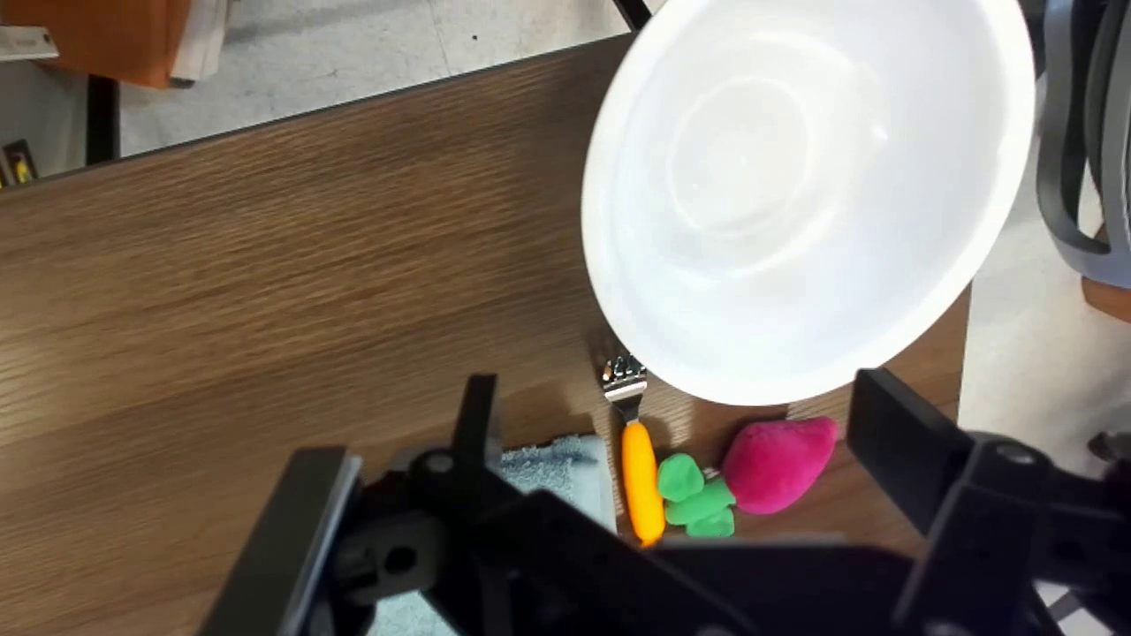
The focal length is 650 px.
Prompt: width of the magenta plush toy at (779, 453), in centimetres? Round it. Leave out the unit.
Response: 6

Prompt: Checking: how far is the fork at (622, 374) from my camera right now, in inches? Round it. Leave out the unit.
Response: 14

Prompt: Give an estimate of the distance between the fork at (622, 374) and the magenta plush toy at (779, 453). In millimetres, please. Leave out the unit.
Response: 105

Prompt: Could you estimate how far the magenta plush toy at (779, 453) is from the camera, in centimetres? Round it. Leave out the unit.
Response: 38

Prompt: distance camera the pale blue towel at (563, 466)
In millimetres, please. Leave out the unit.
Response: 365

